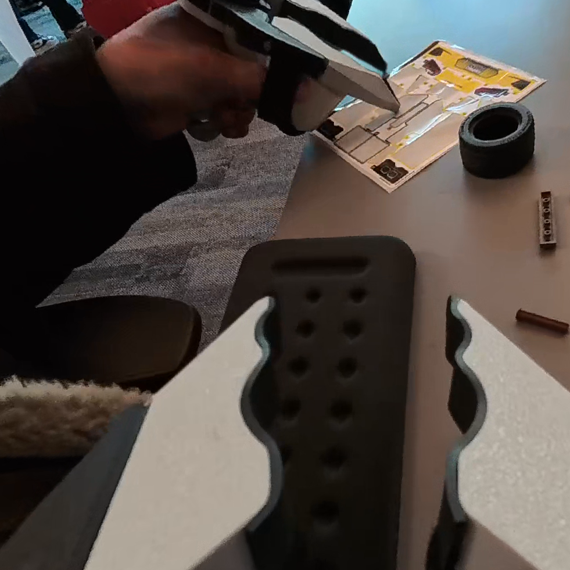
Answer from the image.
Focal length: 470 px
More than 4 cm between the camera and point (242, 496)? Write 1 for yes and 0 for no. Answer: 1
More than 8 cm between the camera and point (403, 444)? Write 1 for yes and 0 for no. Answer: 1
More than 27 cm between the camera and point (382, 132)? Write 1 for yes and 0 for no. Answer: 1
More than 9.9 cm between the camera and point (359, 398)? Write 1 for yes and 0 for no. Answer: 1
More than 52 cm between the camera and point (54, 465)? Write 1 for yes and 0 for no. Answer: 0
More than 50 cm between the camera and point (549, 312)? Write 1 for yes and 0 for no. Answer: 0
